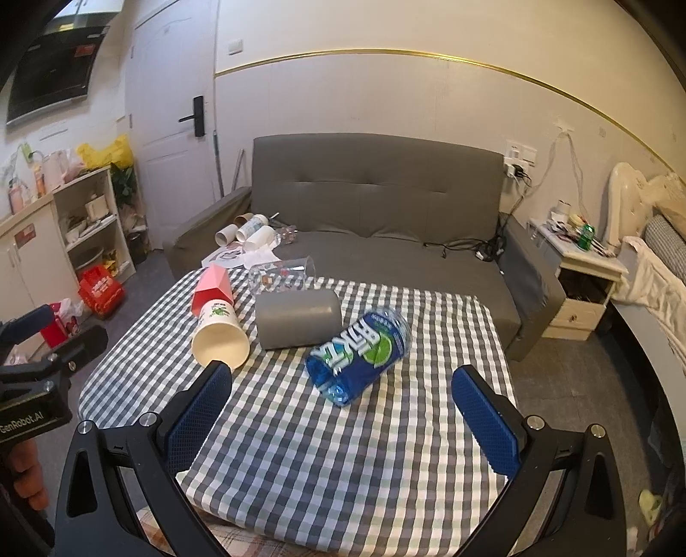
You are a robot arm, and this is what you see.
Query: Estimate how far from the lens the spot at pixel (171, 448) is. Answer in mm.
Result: 54 millimeters
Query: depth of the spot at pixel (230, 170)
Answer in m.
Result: 1.288 meters
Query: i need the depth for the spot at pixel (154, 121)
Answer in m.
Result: 1.155 meters
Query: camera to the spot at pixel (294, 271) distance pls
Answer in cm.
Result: 40.2 centimeters
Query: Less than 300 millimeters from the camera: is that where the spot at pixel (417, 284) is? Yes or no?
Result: no
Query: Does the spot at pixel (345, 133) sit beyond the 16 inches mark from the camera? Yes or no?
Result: yes
